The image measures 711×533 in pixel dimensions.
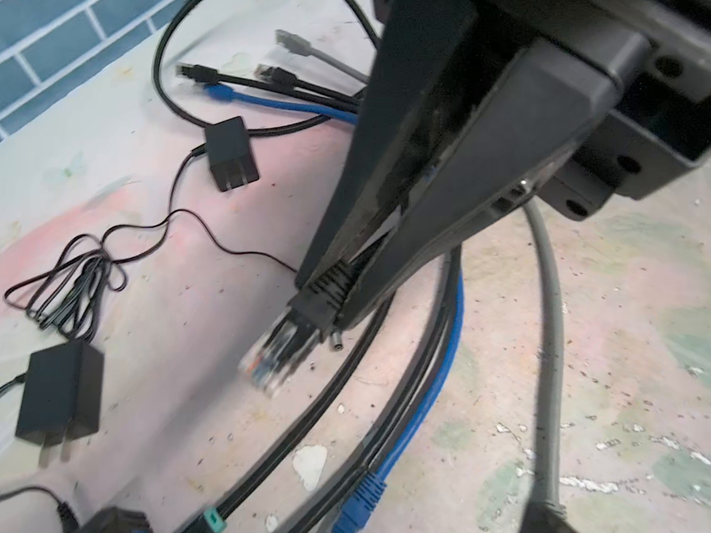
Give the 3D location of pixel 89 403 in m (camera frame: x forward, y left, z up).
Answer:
(0.228, 0.158, -0.076)

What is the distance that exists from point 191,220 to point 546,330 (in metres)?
0.257

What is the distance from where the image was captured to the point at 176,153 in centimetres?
36.4

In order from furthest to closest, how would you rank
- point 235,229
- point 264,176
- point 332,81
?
point 332,81 → point 264,176 → point 235,229

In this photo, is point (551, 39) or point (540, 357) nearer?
point (551, 39)

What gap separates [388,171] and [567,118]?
0.138 feet

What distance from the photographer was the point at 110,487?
21.2 centimetres

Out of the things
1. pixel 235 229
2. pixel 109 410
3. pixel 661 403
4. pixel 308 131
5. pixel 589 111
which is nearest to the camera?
pixel 589 111

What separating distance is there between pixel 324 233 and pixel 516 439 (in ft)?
0.517

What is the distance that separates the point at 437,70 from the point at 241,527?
0.673 ft

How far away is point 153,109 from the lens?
1.334 feet

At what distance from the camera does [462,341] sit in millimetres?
242

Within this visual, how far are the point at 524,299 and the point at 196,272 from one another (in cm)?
21.8

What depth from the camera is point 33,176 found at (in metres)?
0.371

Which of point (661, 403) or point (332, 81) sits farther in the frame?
point (332, 81)

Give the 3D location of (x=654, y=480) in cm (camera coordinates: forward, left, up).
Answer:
(19.7, -13.5, -9.1)

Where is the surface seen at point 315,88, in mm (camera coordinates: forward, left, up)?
(364, 38, 144)

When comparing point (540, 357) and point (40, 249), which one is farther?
point (40, 249)

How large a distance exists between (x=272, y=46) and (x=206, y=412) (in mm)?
367

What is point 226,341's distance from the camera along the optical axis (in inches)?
10.03

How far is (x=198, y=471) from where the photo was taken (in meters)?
0.213

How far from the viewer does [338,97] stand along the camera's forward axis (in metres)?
0.359

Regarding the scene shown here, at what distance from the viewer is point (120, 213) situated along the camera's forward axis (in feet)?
1.083
